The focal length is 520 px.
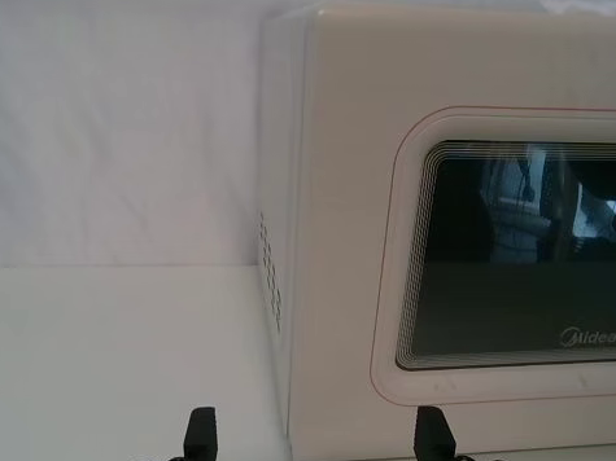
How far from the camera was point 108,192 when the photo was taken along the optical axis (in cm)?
52.6

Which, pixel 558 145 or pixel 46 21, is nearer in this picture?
pixel 558 145

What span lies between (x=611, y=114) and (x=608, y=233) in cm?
6.5

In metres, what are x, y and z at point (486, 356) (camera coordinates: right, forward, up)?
(0.099, 0.287, -0.070)

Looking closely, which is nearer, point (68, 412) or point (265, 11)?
point (68, 412)

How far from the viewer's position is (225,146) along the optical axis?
20.72 inches

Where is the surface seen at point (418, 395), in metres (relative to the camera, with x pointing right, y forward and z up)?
(0.061, 0.285, -0.092)

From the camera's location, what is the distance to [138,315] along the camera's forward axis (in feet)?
1.514

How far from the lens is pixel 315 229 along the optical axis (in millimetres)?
238

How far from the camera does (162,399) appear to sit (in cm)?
36.2

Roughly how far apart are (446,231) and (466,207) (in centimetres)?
1.4

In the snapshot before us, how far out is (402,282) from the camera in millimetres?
257

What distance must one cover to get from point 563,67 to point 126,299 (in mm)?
410

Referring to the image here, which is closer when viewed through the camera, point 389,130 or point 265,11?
point 389,130

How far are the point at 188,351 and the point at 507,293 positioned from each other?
258 mm

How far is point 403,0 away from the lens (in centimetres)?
49.9

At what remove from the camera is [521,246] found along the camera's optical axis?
263mm

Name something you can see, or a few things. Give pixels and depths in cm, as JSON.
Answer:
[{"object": "microwave door", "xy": [492, 222], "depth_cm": 25.4}]
